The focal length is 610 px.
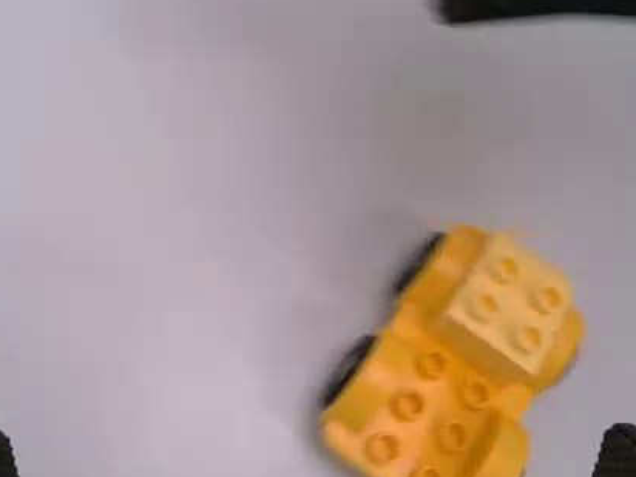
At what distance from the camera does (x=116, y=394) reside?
18.4 cm

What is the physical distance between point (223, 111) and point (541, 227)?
0.457 ft

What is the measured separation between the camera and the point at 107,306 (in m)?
0.195

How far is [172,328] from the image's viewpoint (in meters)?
0.197

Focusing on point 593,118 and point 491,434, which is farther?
point 593,118

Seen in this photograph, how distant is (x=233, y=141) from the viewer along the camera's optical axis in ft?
0.767

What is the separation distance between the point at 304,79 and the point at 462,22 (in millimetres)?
120

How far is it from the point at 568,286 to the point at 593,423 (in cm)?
6.1

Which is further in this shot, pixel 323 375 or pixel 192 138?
pixel 192 138

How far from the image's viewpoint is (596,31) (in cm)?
31.8

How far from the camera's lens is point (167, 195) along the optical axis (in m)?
0.217

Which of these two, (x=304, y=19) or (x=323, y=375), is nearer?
(x=323, y=375)

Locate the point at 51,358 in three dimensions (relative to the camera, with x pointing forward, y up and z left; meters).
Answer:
(0.184, -0.037, 0.082)

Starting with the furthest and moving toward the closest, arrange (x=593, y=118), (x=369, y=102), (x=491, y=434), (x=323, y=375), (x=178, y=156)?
1. (x=593, y=118)
2. (x=369, y=102)
3. (x=178, y=156)
4. (x=323, y=375)
5. (x=491, y=434)

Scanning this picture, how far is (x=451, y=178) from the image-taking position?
0.252 m

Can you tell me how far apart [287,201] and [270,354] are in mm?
59

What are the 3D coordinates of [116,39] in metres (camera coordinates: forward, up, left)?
(0.241, 0.080, 0.081)

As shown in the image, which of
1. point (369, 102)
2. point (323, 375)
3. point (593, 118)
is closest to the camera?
point (323, 375)

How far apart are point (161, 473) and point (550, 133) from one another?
0.715 feet

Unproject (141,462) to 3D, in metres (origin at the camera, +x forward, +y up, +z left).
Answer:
(0.178, -0.067, 0.053)

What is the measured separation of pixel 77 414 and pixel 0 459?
9.5 cm

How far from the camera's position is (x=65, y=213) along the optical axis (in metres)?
0.204

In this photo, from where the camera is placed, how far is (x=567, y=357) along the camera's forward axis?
19.4cm
